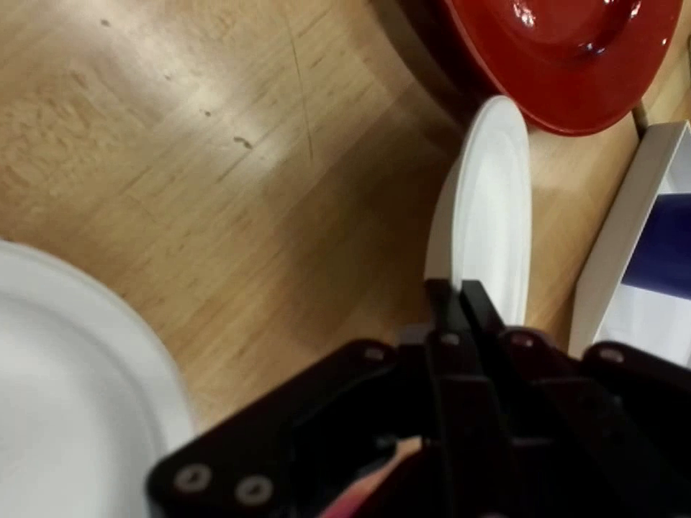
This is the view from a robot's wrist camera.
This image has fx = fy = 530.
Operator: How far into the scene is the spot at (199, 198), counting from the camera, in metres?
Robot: Around 0.170 metres
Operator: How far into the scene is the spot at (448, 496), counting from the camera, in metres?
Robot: Around 0.072 metres
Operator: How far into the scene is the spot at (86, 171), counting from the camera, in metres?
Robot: Around 0.149 metres
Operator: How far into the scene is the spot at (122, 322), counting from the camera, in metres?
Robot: Around 0.142 metres
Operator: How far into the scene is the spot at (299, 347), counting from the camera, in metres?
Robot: Around 0.203 metres
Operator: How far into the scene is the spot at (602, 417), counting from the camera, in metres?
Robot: Around 0.091 metres
